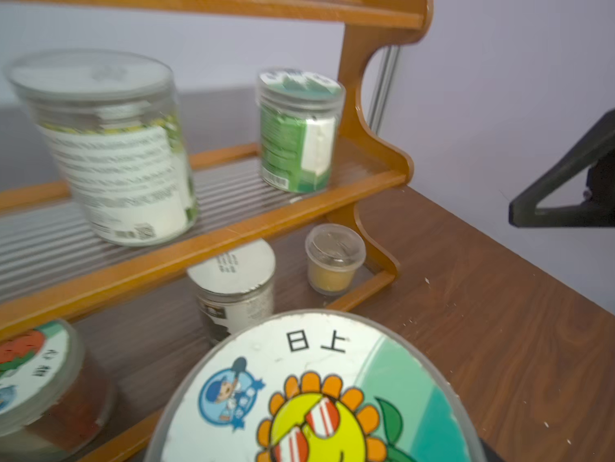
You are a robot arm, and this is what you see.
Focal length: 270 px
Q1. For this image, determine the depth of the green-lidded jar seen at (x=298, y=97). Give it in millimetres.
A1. 233 millimetres

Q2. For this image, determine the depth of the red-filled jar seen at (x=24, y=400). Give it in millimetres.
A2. 178 millimetres

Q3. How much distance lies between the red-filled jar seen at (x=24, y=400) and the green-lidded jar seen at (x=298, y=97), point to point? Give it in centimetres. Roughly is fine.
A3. 28 centimetres

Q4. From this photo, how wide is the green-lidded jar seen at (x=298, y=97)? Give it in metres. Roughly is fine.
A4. 0.07 metres

